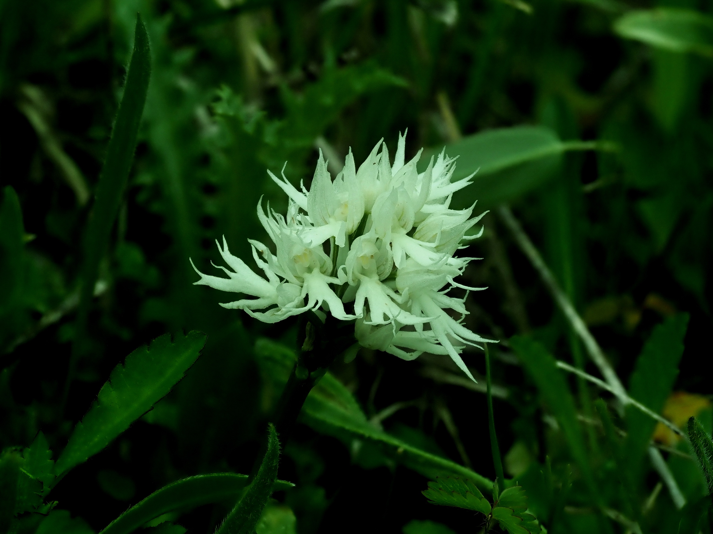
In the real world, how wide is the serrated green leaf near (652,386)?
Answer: 0.7 cm.
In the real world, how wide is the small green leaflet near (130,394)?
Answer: 0.7 cm.
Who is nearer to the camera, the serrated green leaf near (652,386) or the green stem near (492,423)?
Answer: The green stem.
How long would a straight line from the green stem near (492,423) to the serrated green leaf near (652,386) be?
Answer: 3.9 cm.
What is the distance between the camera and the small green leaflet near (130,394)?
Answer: 13.6 cm.
